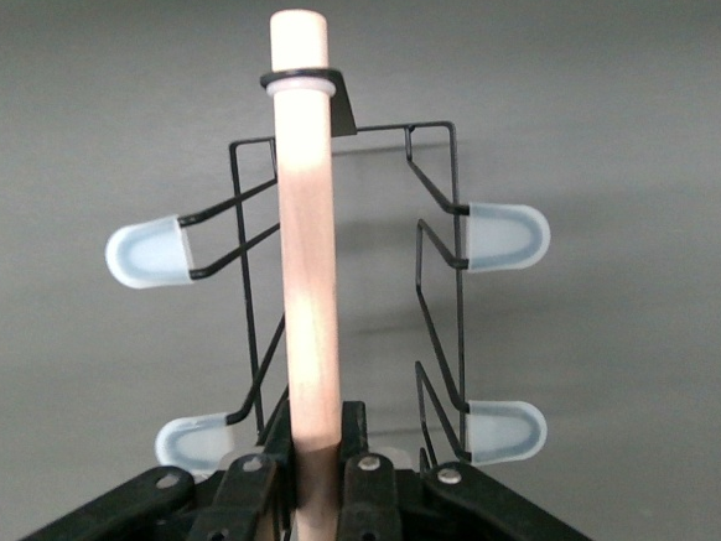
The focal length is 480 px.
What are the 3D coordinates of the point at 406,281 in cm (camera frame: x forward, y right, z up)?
(37.7, 3.6, -0.9)

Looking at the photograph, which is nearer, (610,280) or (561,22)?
(561,22)

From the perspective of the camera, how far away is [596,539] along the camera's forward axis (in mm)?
425

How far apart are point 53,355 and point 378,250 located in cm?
28.9

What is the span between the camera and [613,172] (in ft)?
1.158

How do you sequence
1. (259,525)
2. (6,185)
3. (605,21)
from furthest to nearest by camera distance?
(6,185), (605,21), (259,525)

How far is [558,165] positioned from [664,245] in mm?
104

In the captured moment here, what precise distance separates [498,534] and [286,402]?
0.086 metres

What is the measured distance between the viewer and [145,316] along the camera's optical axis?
390mm

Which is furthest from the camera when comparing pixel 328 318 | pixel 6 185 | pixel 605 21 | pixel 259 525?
pixel 6 185

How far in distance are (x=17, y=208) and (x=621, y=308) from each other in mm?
482

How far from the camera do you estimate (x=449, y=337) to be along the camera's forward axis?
0.386 meters

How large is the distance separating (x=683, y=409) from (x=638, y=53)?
28.1cm

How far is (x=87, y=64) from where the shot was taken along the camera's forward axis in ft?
1.137

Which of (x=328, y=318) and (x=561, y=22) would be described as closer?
(x=328, y=318)

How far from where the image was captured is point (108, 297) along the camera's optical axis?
38.8 cm

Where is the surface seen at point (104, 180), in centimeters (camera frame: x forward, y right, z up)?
(36.5, -19.7, 7.0)

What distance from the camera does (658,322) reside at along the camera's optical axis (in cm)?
37.8

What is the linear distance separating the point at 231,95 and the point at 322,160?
0.883 ft

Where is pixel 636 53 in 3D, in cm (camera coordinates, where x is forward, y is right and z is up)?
(33.4, 19.2, 15.1)

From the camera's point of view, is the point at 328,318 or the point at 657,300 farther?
the point at 657,300

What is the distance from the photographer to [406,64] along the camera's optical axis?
0.340 m

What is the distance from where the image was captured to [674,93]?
1.113 feet
